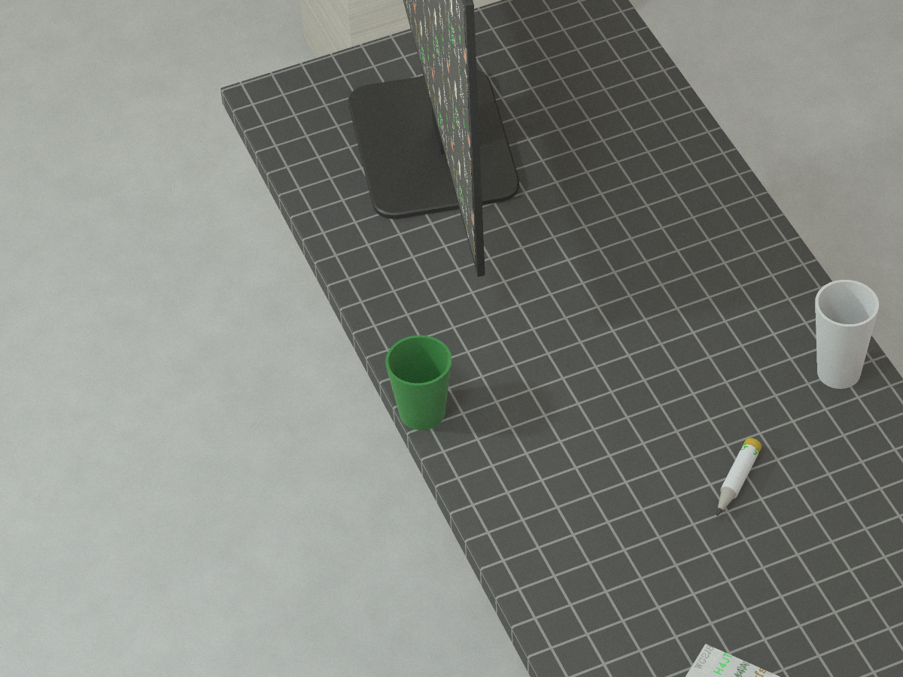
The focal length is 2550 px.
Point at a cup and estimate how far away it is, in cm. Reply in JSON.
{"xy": [420, 380], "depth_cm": 268.9}
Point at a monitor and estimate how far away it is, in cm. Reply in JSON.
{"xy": [424, 132], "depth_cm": 296.0}
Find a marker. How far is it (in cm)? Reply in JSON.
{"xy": [738, 472], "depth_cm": 260.1}
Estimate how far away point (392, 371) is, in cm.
264.8
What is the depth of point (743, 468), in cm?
260.5
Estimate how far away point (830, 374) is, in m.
2.677
